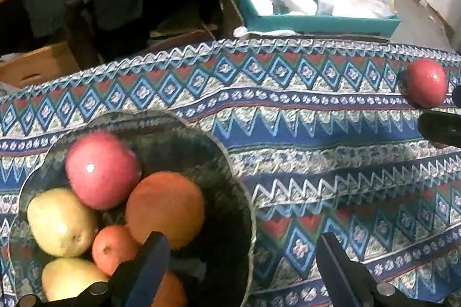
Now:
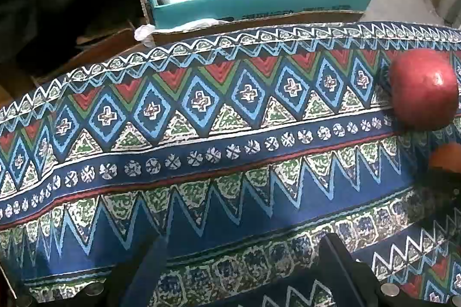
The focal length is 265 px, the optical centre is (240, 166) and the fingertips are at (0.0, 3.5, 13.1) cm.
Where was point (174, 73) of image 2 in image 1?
[292, 54]
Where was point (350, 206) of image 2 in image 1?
[386, 140]
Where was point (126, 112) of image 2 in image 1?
[265, 69]
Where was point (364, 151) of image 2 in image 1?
[392, 114]
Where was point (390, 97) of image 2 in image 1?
[406, 88]
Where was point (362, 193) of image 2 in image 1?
[392, 135]
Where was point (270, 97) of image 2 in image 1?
[342, 77]
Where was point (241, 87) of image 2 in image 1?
[327, 69]
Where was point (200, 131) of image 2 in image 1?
[308, 87]
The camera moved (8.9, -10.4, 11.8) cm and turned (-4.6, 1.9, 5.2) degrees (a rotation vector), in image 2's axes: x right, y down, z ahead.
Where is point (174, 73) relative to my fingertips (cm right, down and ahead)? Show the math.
Match in image 1: (292, 54)
Lens distortion: too large to triangulate
Depth by eye ≈ 18.4 cm
Right of the camera ≈ -4.9 cm
Down from the camera ≈ -6.9 cm
Offset = (right, down, depth) - fingertips = (-4.9, -6.9, 18.4) - (0.0, 3.5, 13.1) = (-4.9, -10.4, 5.3) cm
Between the fingers? no
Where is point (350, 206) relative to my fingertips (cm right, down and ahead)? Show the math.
Match in image 1: (386, 140)
Lens distortion: too large to triangulate
Depth by eye ≈ 18.1 cm
Right of the camera ≈ 8.1 cm
Down from the camera ≈ 3.0 cm
Offset = (right, down, depth) - fingertips = (8.1, 3.0, 18.1) - (0.0, 3.5, 13.1) = (8.1, -0.5, 5.0) cm
Between the fingers? no
